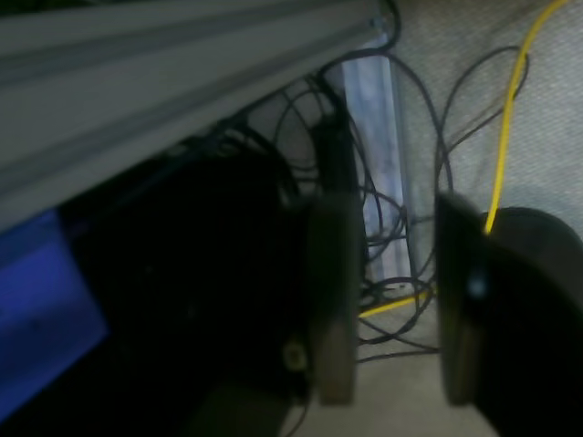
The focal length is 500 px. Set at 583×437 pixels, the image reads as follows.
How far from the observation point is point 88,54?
0.236 meters

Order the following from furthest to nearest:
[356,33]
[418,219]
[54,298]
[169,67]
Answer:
[418,219], [356,33], [169,67], [54,298]

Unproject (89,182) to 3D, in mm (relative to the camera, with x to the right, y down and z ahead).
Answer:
(-81, -14, 232)

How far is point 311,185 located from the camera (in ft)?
2.420

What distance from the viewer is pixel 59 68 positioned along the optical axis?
22.5 centimetres

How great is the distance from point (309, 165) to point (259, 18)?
1.255ft

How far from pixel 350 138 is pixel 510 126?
206 millimetres

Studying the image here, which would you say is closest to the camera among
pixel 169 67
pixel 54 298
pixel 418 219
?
pixel 54 298

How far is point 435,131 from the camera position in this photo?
2.112ft

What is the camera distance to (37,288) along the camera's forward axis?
18.6 cm

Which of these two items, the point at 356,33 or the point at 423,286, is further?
the point at 423,286

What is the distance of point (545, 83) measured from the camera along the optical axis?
56.1 cm

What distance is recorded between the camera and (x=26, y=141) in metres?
0.211

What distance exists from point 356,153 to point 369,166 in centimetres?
2.4

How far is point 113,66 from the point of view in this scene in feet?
0.810

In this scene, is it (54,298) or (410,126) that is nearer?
(54,298)

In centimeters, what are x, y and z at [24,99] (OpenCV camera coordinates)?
(-9.6, -4.3, 21.2)

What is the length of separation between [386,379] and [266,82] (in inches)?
26.27

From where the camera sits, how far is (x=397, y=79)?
2.044 ft

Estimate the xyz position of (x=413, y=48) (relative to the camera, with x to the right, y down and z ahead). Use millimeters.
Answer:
(152, -207, 609)

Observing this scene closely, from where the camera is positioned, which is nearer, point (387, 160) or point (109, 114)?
point (109, 114)

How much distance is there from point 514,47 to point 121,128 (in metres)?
0.483

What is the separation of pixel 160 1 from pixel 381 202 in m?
0.462
